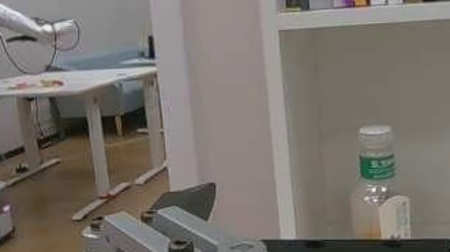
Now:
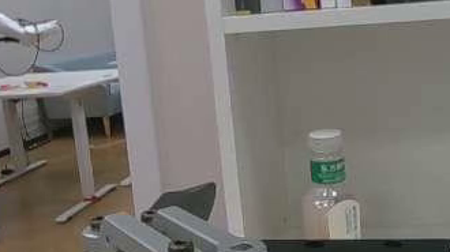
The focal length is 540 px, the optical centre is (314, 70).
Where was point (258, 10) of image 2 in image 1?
[307, 7]
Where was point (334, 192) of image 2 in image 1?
[384, 188]
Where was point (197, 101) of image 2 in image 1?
[235, 98]
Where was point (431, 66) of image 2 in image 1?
out of view
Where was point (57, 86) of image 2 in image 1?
[73, 85]
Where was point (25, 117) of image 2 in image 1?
[38, 116]
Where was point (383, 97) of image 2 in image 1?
[423, 95]
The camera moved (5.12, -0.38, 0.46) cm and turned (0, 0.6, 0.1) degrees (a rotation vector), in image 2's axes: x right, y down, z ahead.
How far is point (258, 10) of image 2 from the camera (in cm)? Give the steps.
Match in image 1: (307, 7)
Lens distortion: small
Corrected for the turn = (307, 7) rotated by (0, -0.6, -0.1) degrees = (301, 7)
Disparity in x = 301 - 258 = 43 px
Pixels from centre = 301 - 314 = -13 px
Depth = (focal length · move right - pixels from centre · move ahead) / disparity = (540 · 5.12 - (-13) · 0.46) / 43 = (2764.8 - (-5.98)) / 43 = 2770.78 / 43 = 64.4 cm
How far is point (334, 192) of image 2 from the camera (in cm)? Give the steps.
Match in image 1: (384, 188)
Lens distortion: small
Corrected for the turn = (384, 188) rotated by (0, -0.6, -0.1) degrees = (378, 188)
Disparity in x = 378 - 334 = 44 px
Pixels from centre = 378 - 314 = 64 px
Depth = (focal length · move right - pixels from centre · move ahead) / disparity = (540 · 5.12 - 64 · 0.46) / 44 = (2764.8 - 29.44) / 44 = 2735.36 / 44 = 62.2 cm
